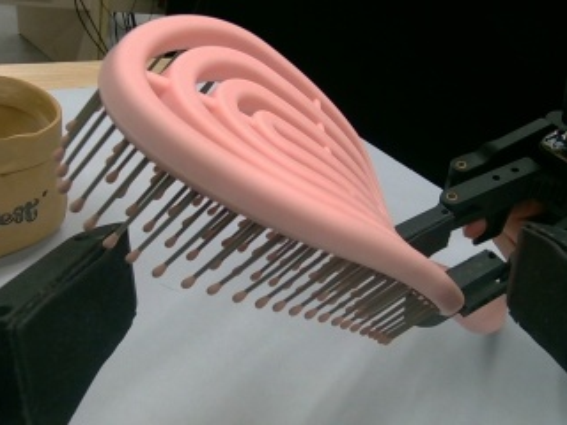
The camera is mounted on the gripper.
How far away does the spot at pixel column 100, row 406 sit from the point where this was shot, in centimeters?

Roughly 17.4 cm

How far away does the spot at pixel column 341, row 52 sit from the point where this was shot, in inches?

Roughly 43.8 in

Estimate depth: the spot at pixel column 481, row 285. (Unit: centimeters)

Roughly 14.8 cm

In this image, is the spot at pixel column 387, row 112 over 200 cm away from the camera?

No

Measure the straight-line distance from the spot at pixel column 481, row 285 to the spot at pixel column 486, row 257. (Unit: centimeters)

Roughly 1.1 cm

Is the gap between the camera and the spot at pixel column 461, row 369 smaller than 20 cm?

No

